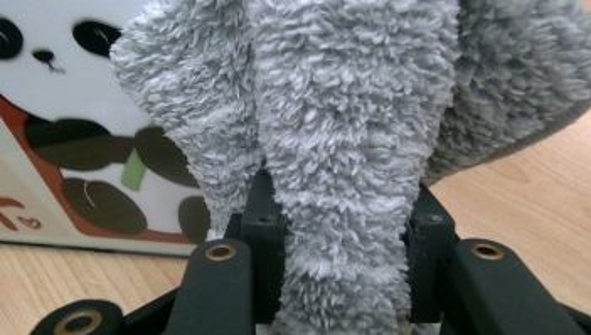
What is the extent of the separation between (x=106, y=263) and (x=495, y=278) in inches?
8.12

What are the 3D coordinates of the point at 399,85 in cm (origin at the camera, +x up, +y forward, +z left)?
(1.6, 7.1, -2.0)

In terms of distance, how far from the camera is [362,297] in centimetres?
7.5

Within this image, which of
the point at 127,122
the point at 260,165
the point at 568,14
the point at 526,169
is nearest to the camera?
the point at 568,14

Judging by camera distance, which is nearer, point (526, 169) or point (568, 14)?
point (568, 14)

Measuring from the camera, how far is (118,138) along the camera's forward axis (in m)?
0.141

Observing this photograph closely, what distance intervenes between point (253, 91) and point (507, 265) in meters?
0.064

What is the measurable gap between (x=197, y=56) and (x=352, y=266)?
0.186 feet

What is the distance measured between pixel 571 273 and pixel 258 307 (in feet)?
0.555

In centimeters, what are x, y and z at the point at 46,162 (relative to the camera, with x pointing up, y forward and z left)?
(0.2, 15.8, 10.7)

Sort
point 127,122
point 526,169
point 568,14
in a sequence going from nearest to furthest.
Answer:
point 568,14 < point 127,122 < point 526,169

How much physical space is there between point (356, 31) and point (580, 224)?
18.2 cm

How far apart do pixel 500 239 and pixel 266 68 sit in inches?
6.49

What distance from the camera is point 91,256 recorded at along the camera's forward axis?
0.211 m

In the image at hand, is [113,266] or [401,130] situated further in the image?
[113,266]

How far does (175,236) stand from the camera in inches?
7.24

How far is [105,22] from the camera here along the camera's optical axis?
4.28 inches

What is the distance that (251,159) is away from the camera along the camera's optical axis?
3.72 inches

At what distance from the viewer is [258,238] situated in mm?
76

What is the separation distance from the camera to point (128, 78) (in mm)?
82

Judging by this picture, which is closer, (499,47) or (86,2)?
(499,47)

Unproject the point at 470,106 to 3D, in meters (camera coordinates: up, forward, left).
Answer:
(0.013, 0.080, -0.038)

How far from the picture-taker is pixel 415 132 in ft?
0.242
